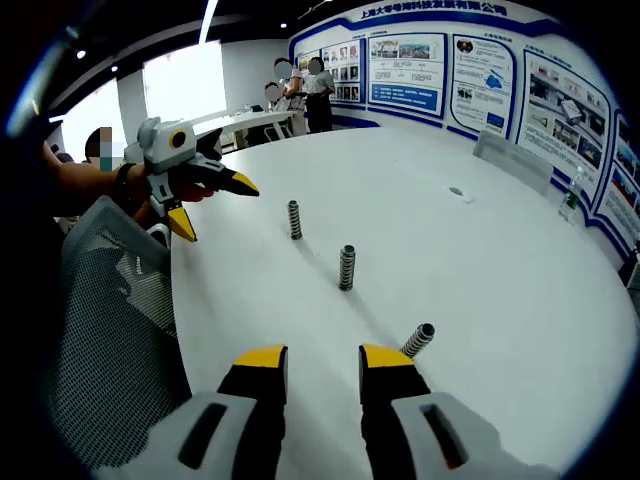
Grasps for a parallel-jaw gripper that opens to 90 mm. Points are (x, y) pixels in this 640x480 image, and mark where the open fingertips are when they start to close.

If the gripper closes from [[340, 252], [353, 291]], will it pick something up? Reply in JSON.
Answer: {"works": true}

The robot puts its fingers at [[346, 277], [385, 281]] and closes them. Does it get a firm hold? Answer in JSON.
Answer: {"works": false, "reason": "finger_hits_object"}

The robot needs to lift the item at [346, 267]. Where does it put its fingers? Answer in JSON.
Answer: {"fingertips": [[324, 269], [368, 271]]}

